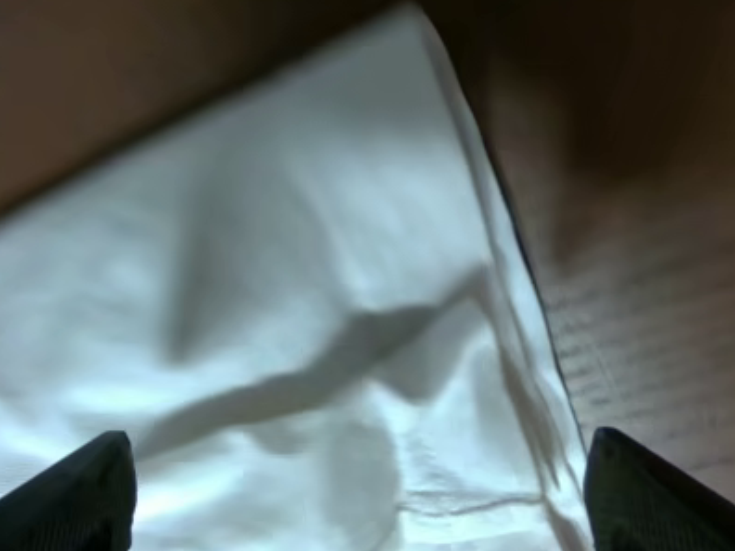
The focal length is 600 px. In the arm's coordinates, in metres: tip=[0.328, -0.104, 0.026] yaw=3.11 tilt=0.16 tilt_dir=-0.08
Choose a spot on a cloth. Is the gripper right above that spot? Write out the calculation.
Cloth: pixel (257, 301)
Going straight down, the gripper lands at: (384, 352)
Error right in the image ≈ -0.027 m
Error up in the image ≈ 0.009 m
Image right, in the arm's axes = (cos(yaw), sin(yaw)) = (cos(3.11), sin(3.11)) = (-1.000, 0.032)
Image up, in the arm's axes = (-sin(yaw), cos(yaw)) = (-0.032, -1.000)
Move = error right × image right + error up × image up = -0.027 × (-1.000, 0.032) + 0.009 × (-0.032, -1.000) = (0.027, -0.010) m
Target = tip + move = (0.328, -0.104) + (0.027, -0.010) = (0.355, -0.114) m
Distance to move = √(0.027² + (-0.010)²) = 0.029 m
Lined up (within 0.02 m)? 0.029 ≥ 0.02, so no
